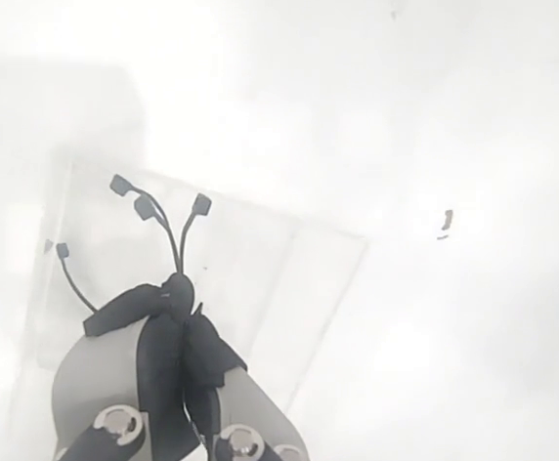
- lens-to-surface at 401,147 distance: 185 mm
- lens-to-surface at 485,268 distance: 213 mm
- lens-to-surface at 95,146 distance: 146 mm
